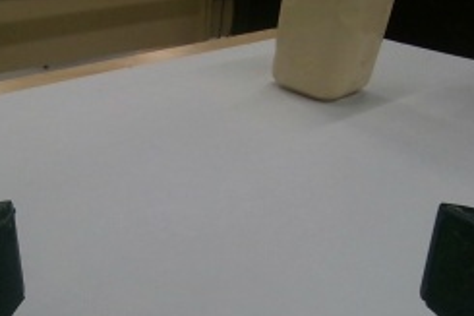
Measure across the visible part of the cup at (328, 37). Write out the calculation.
Real span ≈ 10.0 cm
Edges: (276, 32), (380, 43)
Span in pixels = √((380 - 276)² + (43 - 32)²) = 105 px
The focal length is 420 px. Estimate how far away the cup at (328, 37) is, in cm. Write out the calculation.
Depth = focal length · real span / span in pixels = 420 · 10.0 / 105 = 40.0 cm
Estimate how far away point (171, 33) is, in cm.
186.4
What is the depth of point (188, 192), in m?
0.281
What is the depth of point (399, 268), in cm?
22.7
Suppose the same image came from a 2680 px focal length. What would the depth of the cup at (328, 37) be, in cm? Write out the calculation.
Depth = focal length · real span / span in pixels = 2680 · 10.0 / 105 = 255.2 cm
